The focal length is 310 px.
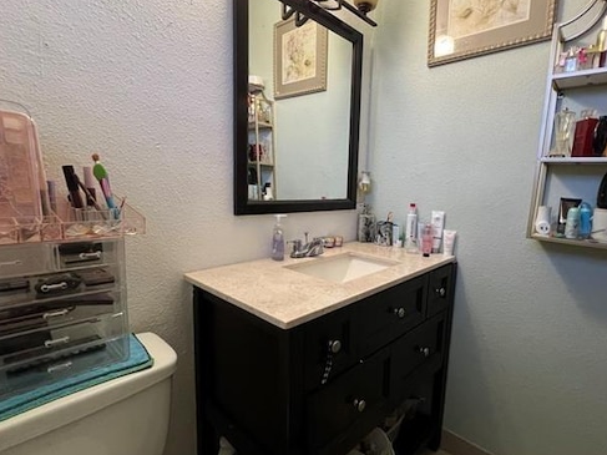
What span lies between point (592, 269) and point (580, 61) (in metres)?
0.67

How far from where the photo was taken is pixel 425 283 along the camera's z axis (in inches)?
43.0

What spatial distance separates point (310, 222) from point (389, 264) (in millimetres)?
385

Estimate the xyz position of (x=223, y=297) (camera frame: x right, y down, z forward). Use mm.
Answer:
(-200, 183, 839)

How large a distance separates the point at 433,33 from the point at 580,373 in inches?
56.4

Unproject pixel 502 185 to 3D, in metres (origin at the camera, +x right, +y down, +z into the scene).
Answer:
(0.78, -0.16, 1.11)

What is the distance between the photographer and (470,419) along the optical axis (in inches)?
50.3

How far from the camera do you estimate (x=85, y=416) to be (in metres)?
0.65

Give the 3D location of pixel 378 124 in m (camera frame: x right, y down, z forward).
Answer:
(0.38, -0.52, 1.49)

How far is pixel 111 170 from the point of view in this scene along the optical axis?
84 cm

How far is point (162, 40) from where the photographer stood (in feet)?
2.89

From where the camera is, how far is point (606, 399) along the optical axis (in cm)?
94

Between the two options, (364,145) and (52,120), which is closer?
(52,120)

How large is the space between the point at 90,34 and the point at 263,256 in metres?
0.78

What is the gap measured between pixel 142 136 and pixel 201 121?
0.17m

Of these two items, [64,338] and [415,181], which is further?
[415,181]

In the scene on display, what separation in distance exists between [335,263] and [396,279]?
40 centimetres

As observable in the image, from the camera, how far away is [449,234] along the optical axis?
4.13 ft

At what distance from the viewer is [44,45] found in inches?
28.9

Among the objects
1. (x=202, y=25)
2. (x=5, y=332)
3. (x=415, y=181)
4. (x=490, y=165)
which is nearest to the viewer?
(x=5, y=332)

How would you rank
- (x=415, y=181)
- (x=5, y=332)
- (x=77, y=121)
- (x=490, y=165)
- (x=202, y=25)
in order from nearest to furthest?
1. (x=5, y=332)
2. (x=77, y=121)
3. (x=202, y=25)
4. (x=490, y=165)
5. (x=415, y=181)

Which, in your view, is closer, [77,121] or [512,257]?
[77,121]

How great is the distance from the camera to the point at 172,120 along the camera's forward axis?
3.03 feet
